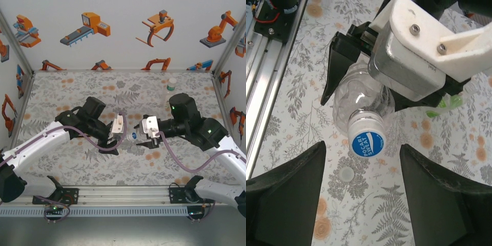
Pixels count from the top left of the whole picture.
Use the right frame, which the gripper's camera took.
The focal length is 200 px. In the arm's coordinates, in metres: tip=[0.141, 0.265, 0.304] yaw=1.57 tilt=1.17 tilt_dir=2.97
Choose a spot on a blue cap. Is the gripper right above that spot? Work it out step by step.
Blue cap: at (368, 143)
Going straight down, the gripper lands at: (360, 148)
Gap right in the image: about 0.006 m
Gap up in the image: about 0.005 m
Image right, in the arm's axes = (cos(yaw), sin(yaw)) = (cos(1.57), sin(1.57)) = (0.001, 1.000)
Image up, in the arm's axes = (-sin(yaw), cos(yaw)) = (-1.000, 0.001)
Move = gap right * image right + gap up * image up = 0.006 * (0.001, 1.000) + 0.005 * (-1.000, 0.001) = (-0.005, 0.006) m
Goal = tip + move = (0.141, 0.265) + (-0.005, 0.006) = (0.136, 0.271) m
Length of the move = sqrt((-0.005)^2 + 0.006^2) = 0.008 m
Lined up (within 0.02 m)? 0.008 < 0.02, so yes
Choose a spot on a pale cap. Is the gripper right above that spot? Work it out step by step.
Pale cap: at (347, 174)
Going straight down, the gripper lands at: (360, 148)
Gap right in the image: about 0.079 m (as if seen from straight overhead; perspective puts the point's pixel left of the landing spot)
Gap up in the image: about -0.016 m
Image right, in the arm's axes = (cos(yaw), sin(yaw)) = (cos(1.57), sin(1.57)) = (0.001, 1.000)
Image up, in the arm's axes = (-sin(yaw), cos(yaw)) = (-1.000, 0.001)
Move = gap right * image right + gap up * image up = 0.079 * (0.001, 1.000) + (-0.016) * (-1.000, 0.001) = (0.016, 0.079) m
Goal = tip + move = (0.141, 0.265) + (0.016, 0.079) = (0.157, 0.344) m
Length of the move = sqrt(0.016^2 + 0.079^2) = 0.081 m
Lined up (within 0.02 m)? 0.081 >= 0.02, so no
